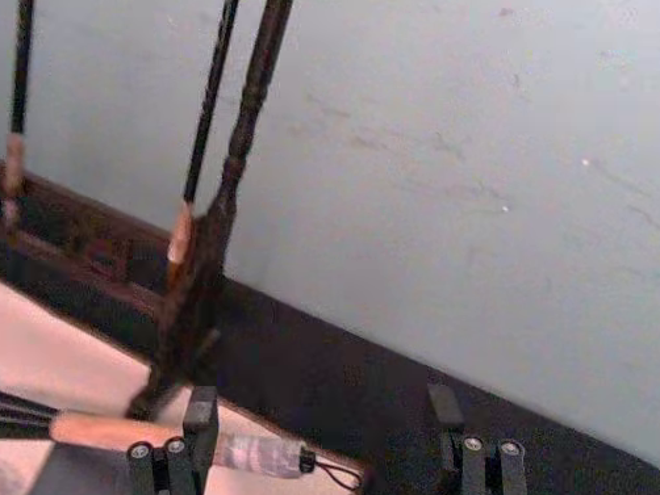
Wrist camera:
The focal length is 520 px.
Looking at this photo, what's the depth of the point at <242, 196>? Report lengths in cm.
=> It's 47.3 cm away.
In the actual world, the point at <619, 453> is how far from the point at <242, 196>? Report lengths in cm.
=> approx 37.8 cm
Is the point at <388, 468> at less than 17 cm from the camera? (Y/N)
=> N
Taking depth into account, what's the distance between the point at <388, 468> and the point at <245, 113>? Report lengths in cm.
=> 24.3 cm
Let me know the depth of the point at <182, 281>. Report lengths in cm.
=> 30.0 cm.
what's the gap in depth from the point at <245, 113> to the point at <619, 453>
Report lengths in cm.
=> It's 15.5 cm deeper.
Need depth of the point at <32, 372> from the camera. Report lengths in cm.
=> Roughly 32.0 cm.
